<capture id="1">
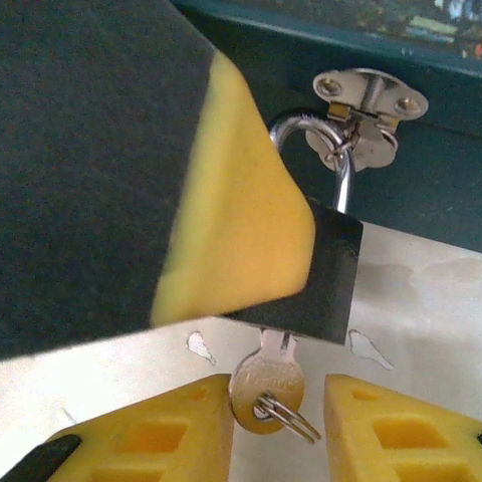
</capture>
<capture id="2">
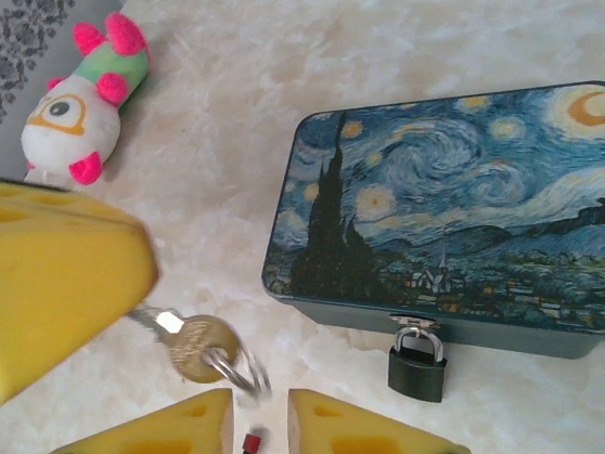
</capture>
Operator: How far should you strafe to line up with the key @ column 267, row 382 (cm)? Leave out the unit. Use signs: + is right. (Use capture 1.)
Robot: -0.3
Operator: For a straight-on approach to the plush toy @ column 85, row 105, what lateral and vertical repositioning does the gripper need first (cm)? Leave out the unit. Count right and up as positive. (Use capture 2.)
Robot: -18.4, 1.4
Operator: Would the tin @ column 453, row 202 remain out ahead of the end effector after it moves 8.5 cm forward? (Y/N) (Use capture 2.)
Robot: Y
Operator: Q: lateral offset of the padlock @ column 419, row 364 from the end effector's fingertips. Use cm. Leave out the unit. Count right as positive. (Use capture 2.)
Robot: 9.1
